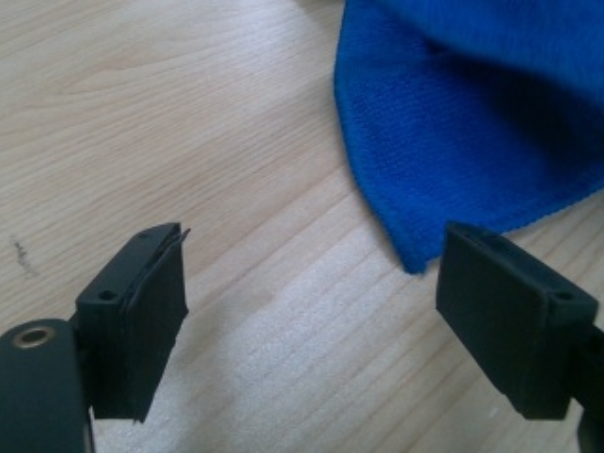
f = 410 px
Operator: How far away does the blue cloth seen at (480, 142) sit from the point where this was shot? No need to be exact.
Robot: 6in
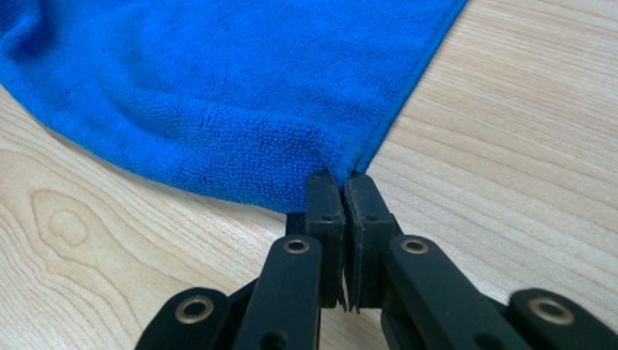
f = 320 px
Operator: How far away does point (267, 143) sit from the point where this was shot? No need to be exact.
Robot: 5in
